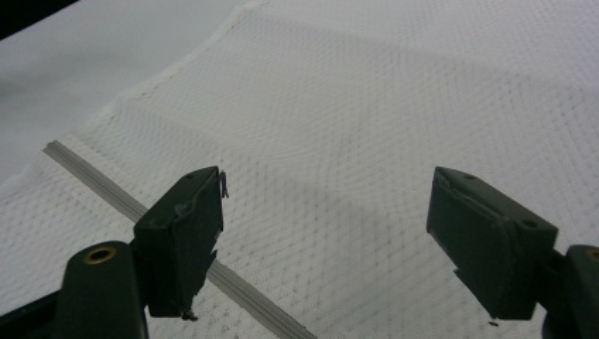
| pixel (38, 194) depth estimate | 8.7 inches |
| the towel at (368, 106) depth estimate | 9.0 inches |
| pixel (444, 116) depth estimate | 8.4 inches |
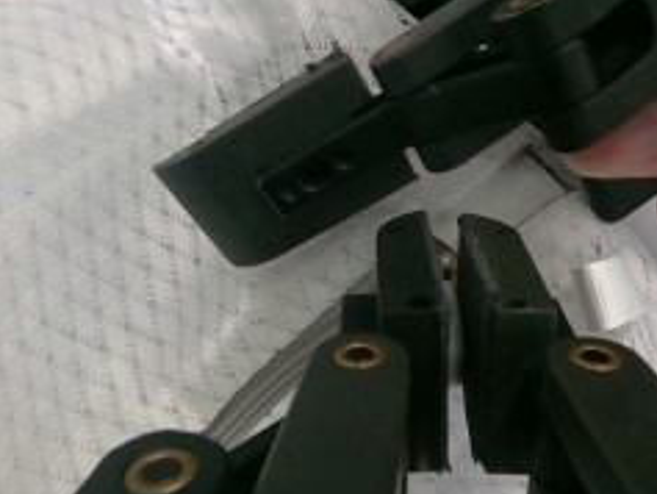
| pixel (31, 364) depth estimate | 5.4 inches |
| pixel (472, 220) depth estimate | 4.3 inches |
| the small white tag at (611, 287) depth estimate | 5.2 inches |
